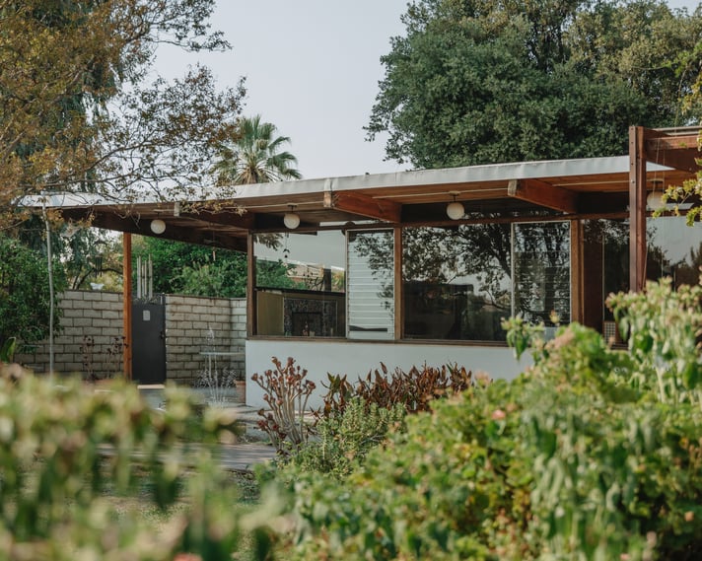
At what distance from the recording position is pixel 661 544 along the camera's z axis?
2676 mm

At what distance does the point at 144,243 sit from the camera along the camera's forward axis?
26797 millimetres

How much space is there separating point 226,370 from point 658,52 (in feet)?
37.3

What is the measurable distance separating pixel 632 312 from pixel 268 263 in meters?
9.35

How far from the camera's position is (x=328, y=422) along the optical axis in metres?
6.23

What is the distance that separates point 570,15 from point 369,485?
19.3 meters

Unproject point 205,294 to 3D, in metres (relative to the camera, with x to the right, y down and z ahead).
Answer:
(-3.83, 0.36, 22.25)

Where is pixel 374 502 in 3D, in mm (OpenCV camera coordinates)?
(65, 623, 2373)

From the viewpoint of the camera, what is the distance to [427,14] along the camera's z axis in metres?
20.9

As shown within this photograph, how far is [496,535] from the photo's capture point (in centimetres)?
259

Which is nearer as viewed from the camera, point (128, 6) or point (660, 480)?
point (660, 480)

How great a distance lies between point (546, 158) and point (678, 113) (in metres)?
2.83

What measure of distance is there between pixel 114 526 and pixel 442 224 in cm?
957

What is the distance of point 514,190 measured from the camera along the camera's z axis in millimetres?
8695

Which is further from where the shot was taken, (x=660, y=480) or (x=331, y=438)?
(x=331, y=438)

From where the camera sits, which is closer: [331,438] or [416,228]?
[331,438]

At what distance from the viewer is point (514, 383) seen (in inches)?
110

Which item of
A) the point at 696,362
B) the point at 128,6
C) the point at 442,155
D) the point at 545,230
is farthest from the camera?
the point at 442,155

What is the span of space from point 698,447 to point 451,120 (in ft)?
53.7

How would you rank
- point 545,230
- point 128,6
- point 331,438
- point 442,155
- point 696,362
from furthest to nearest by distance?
point 442,155 > point 545,230 > point 128,6 > point 331,438 > point 696,362

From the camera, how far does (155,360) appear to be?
15031mm

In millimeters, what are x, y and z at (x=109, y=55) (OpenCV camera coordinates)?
(-2174, -2028, 7617)

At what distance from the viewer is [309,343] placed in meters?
11.5
